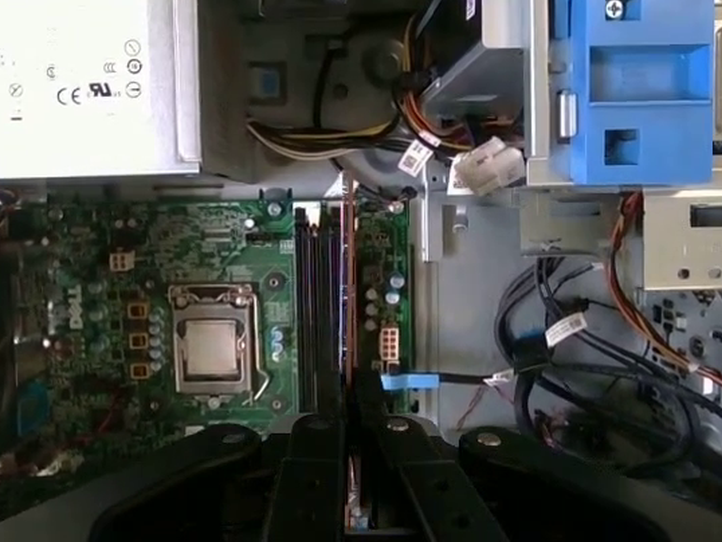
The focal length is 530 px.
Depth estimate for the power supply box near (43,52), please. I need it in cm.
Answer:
approximately 17.3 centimetres
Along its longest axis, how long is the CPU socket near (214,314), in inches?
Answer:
approximately 2.6 inches
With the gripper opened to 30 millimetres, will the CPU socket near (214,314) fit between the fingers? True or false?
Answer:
false
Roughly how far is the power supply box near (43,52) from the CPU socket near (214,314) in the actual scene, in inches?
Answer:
approximately 7.3 inches
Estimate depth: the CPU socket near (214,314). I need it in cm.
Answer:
approximately 31.7 centimetres
